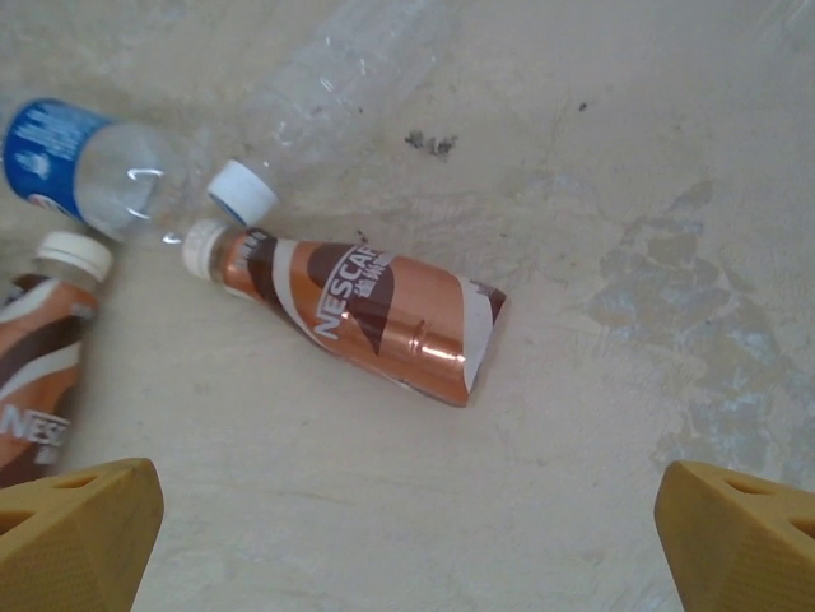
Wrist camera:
Query: Say someone nudges the white cap at <74, 249> straight toward the middle of the picture. Would it slide right or left?
Result: Right.
Query: If the image were spun half a turn in its own plane, would the brown-labelled bottle at <405, 319> lie to the left or right of the white cap at <74, 249>?
Result: Left.
